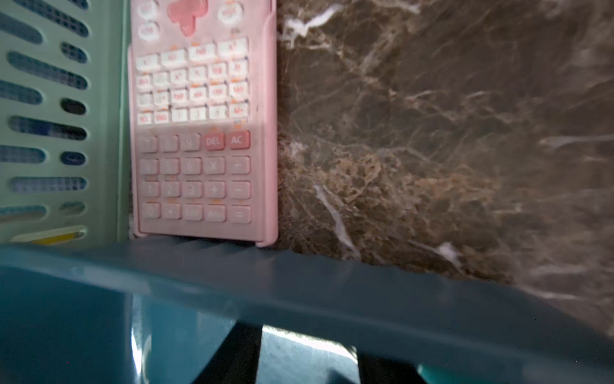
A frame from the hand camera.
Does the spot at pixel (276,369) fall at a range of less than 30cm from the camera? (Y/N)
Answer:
Y.
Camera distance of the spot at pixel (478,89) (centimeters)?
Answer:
Roughly 8.8cm.
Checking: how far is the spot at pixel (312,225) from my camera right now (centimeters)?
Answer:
Roughly 10.8cm.
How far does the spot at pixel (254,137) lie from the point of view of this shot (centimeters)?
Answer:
Roughly 9.7cm.
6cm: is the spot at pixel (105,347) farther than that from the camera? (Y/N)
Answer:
Y.
